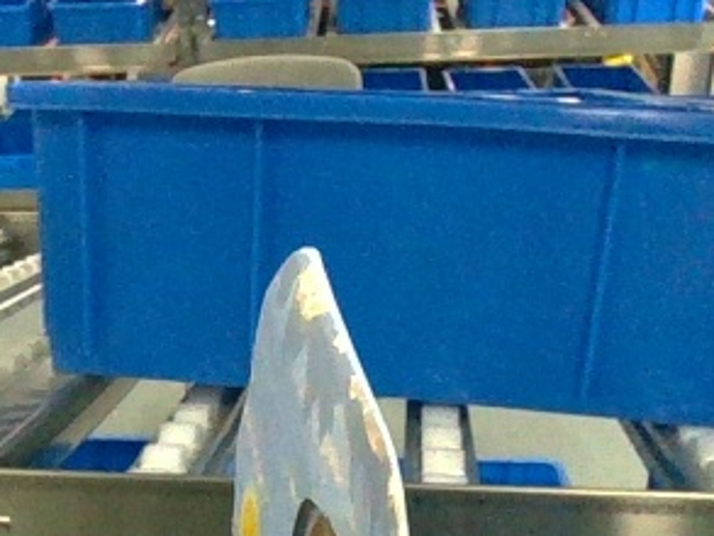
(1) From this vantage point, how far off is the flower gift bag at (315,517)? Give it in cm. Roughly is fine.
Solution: 13 cm
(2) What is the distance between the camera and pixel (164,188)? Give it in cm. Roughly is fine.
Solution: 57 cm
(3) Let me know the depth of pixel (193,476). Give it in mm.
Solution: 460 mm
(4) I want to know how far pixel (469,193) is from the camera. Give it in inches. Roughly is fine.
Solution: 22 in
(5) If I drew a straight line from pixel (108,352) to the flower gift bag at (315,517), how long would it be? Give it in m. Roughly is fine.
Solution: 0.50 m
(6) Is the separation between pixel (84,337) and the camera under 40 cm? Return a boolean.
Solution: false
